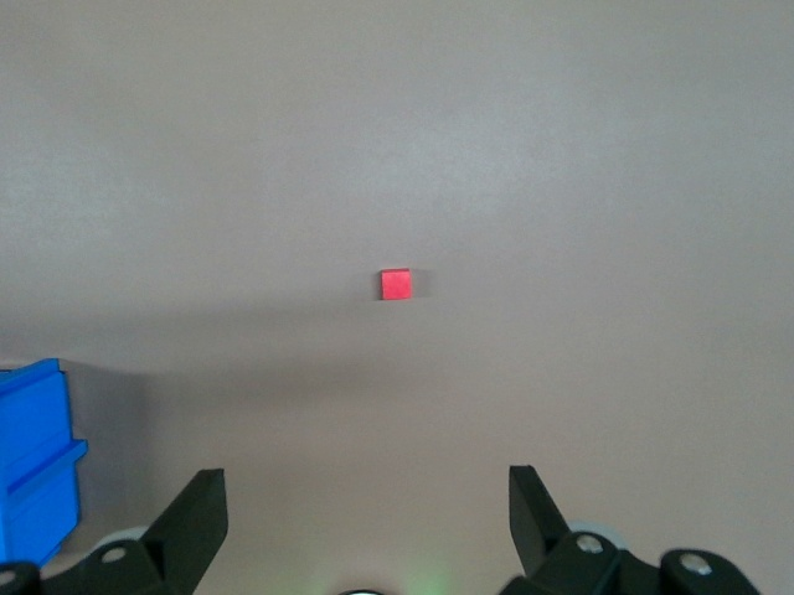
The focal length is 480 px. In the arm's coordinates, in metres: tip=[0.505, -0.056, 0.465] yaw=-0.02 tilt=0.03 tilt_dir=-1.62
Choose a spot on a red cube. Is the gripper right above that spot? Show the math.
Red cube: pixel (395, 279)
Going straight down, the gripper lands at: (388, 295)
Offset right in the image ~ 0.010 m
Offset up in the image ~ 0.019 m
Image right, in the arm's axes = (cos(yaw), sin(yaw)) = (cos(-0.02), sin(-0.02)) = (1.000, -0.020)
Image up, in the arm's axes = (-sin(yaw), cos(yaw)) = (0.020, 1.000)
Move = offset right * image right + offset up * image up = 0.010 * (1.000, -0.020) + 0.019 * (0.020, 1.000) = (0.010, 0.019) m
New position = tip + move = (0.505, -0.056) + (0.010, 0.019) = (0.515, -0.037) m
Distance to move = sqrt(0.010**2 + 0.019**2) = 0.021 m
Lined up (within 0.02 m)? 0.021 >= 0.02, so no
